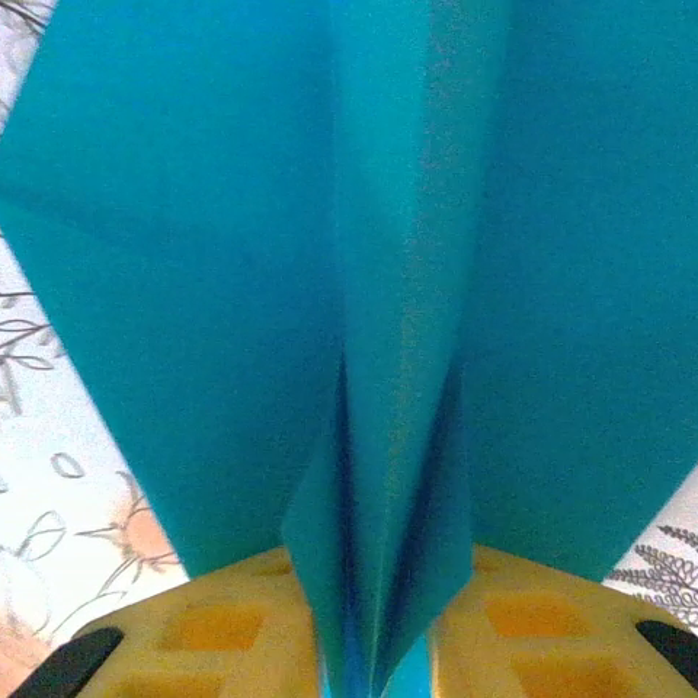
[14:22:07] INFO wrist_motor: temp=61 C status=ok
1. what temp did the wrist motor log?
The wrist motor logged 61 C.
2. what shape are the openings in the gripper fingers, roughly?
They look roughly rectangular.
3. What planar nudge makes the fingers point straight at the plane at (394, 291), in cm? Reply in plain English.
For a straight-on approach to the plane at (394, 291), shift the end effector 0.3 cm right and 4.2 cm up.
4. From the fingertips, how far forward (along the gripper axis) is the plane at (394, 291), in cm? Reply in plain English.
In the gripper's forward direction, the gap from the tips to the plane at (394, 291) measures 1.6 cm.
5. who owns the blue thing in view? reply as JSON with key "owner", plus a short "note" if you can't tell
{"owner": null, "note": "can't tell ownership from a photo"}
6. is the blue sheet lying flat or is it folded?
It's folded, with a raised ridge down the middle.
